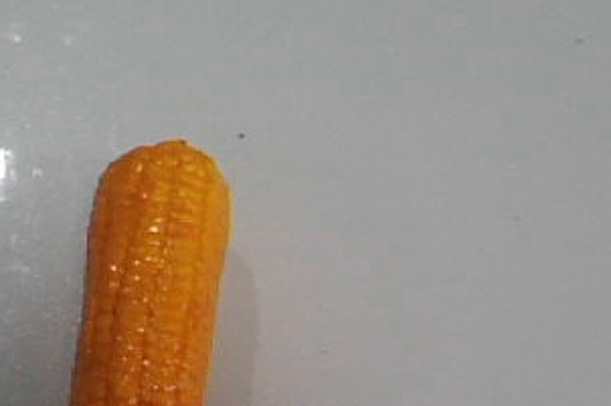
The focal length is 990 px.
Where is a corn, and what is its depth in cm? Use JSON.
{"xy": [160, 213], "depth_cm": 30.0}
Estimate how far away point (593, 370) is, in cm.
32.5
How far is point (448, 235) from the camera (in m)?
0.347
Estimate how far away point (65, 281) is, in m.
0.338
